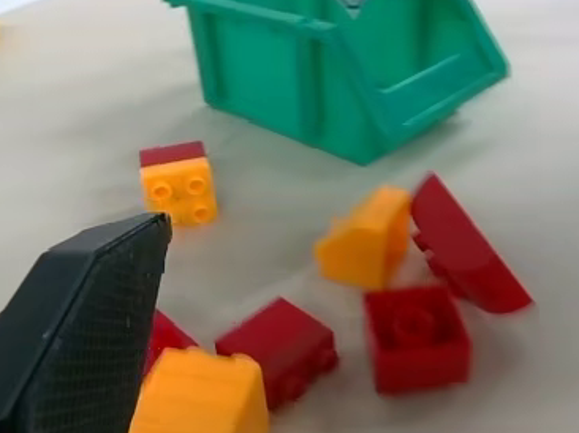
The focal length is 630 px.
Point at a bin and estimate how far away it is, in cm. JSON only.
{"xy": [342, 56], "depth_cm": 32.2}
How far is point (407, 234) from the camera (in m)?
0.269
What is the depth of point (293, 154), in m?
0.369
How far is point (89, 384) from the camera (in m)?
0.069
